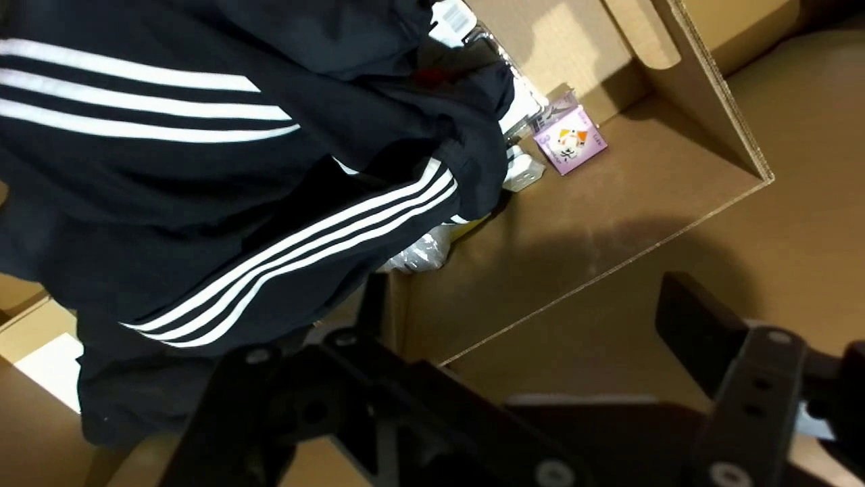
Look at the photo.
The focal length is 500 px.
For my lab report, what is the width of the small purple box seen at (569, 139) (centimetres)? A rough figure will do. Around 6 cm across.
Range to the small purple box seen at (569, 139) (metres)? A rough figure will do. 0.56 m or so.
